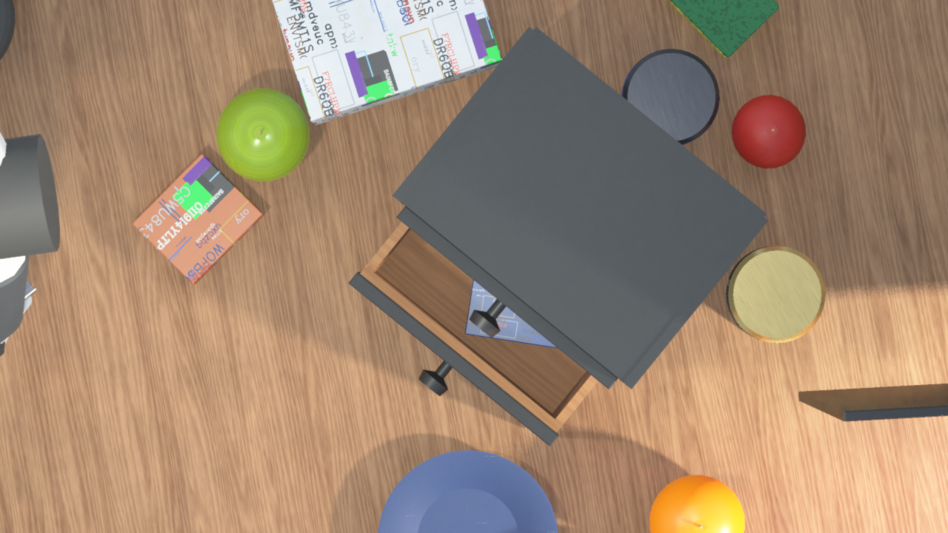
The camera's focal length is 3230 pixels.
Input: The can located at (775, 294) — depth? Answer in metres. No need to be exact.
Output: About 2.8 m.
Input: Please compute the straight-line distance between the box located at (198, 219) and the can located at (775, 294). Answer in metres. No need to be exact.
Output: roughly 0.5 m
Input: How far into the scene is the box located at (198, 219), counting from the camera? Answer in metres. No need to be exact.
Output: I'd say 2.8 m.
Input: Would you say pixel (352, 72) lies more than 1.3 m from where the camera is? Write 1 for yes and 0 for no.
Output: 1
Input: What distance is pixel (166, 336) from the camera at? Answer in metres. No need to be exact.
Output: Around 2.9 m.
